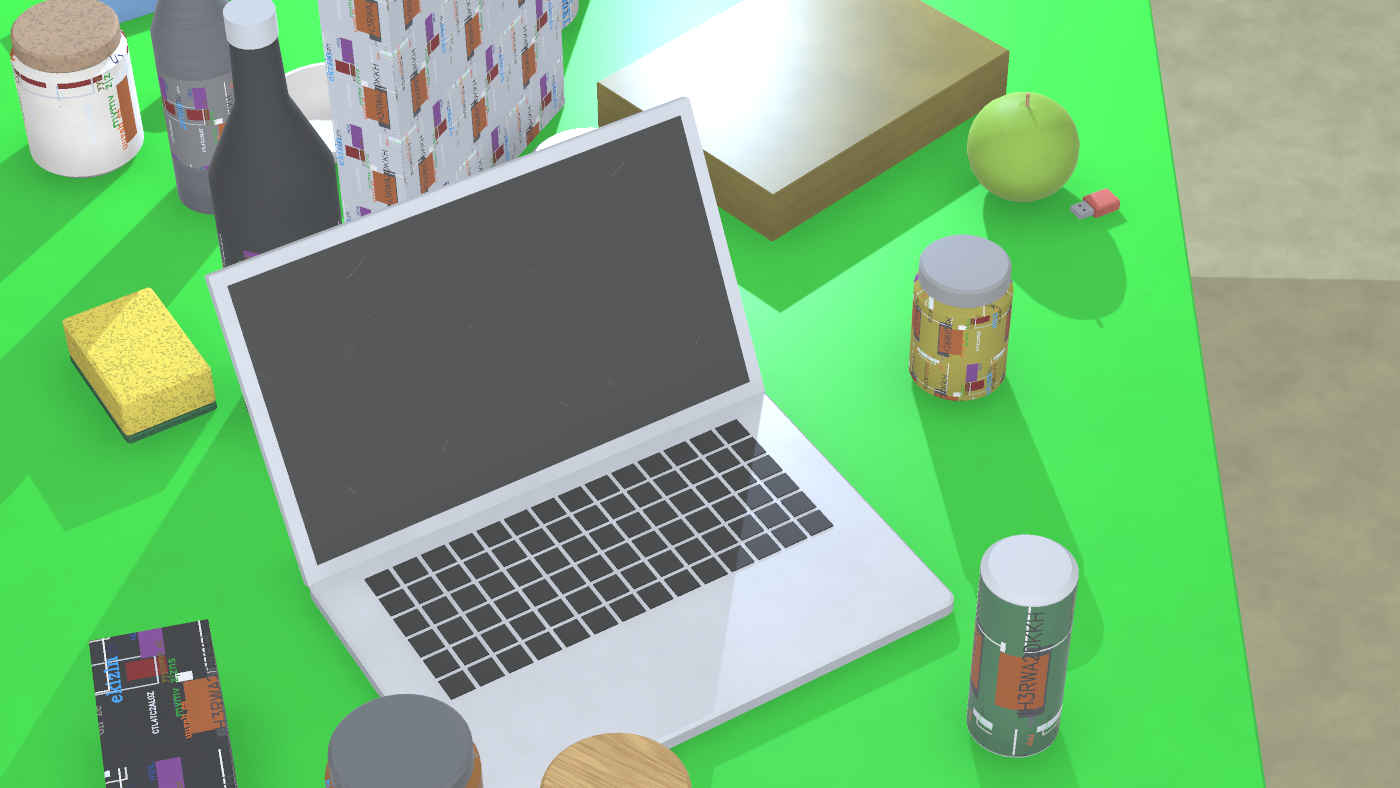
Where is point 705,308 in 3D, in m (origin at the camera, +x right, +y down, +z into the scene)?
(0.003, -0.054, 1.733)

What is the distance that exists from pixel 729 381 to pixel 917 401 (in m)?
0.12

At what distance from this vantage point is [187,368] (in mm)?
1747

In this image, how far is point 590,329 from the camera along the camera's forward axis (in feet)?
5.57

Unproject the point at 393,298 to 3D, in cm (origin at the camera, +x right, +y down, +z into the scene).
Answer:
(-18.2, -5.7, 163.3)

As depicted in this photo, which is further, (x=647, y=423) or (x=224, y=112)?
(x=224, y=112)

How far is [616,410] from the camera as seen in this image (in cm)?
171.6

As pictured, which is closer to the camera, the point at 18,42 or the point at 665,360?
the point at 665,360

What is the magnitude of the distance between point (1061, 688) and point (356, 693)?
40.6cm

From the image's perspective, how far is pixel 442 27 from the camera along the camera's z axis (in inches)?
70.71

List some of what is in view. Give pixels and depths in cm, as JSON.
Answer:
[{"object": "plug", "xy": [1096, 204], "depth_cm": 190.6}, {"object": "box", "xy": [812, 96], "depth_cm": 194.4}]

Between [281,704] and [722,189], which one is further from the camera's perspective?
[722,189]

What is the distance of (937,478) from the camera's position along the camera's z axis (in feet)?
5.65

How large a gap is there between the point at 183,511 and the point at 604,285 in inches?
11.67

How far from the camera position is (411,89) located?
178.4 centimetres

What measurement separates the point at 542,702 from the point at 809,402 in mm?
309

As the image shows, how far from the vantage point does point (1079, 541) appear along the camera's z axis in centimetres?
168.1

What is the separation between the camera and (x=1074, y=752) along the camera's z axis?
155.9 centimetres
